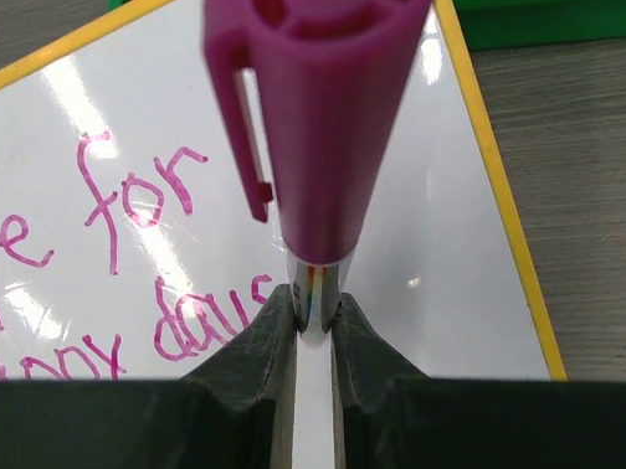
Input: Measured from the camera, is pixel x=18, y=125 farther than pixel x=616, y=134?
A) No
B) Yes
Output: A)
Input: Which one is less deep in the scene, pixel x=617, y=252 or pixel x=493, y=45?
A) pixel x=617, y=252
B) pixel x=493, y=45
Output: A)
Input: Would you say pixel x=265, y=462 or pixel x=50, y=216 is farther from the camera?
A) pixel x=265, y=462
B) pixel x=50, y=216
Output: B)
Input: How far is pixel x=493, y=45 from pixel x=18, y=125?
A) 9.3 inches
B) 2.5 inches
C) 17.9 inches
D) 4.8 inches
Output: A)
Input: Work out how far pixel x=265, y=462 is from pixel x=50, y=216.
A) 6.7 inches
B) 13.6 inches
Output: A)
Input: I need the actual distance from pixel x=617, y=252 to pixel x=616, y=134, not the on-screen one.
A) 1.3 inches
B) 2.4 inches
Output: B)
